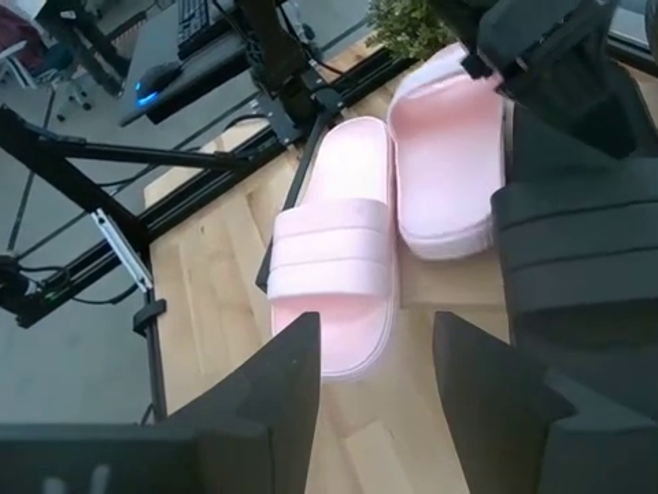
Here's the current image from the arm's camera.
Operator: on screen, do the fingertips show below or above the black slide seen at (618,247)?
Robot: Below.
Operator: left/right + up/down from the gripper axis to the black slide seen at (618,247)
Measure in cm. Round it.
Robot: Right: 13 cm, then down: 2 cm.
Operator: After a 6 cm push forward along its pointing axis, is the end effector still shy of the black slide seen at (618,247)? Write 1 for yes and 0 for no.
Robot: 1
